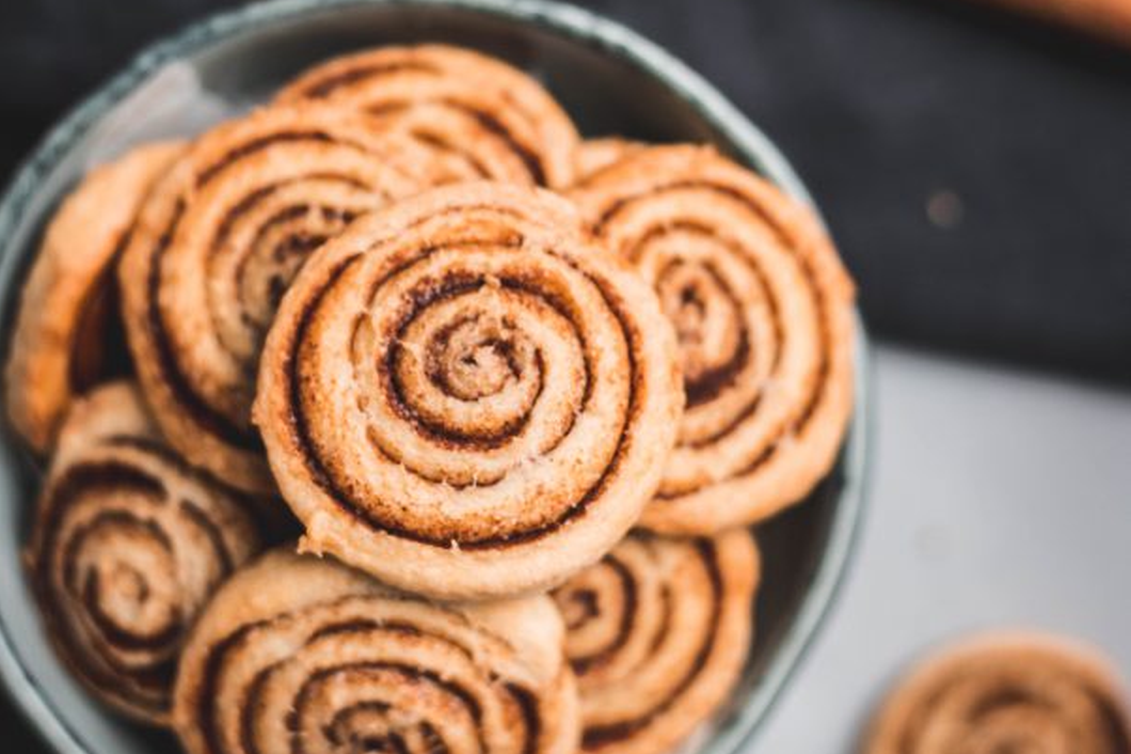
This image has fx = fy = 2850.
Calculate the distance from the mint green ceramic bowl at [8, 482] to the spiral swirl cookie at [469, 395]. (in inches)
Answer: about 3.6 in
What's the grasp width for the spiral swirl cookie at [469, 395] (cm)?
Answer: about 5.8 cm
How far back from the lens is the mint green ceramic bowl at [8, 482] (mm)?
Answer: about 449 mm
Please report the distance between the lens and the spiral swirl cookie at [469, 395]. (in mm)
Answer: about 395 mm
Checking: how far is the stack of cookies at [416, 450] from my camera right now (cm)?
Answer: about 39.4 cm
